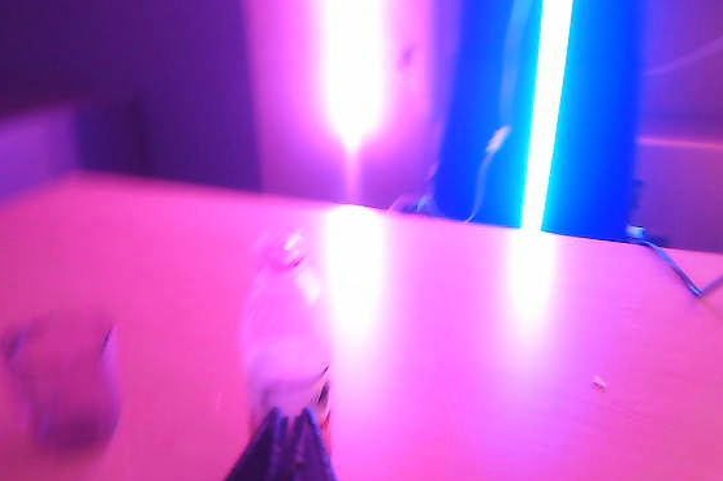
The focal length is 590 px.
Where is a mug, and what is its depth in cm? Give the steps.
Pixel: (61, 375)
Edges: (56, 315), (64, 447)
Apparent size = √((64 − 56)² + (447 − 315)²) = 132 px
Real size ≈ 11.3 cm
Distance = focal length × real size ÷ apparent size = 590 × 11.3 ÷ 132 = 50.5 cm
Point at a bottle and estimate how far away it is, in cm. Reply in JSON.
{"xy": [284, 329], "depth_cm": 40.6}
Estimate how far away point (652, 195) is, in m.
1.481
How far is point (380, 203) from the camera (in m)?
1.829
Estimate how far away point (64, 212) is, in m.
1.069
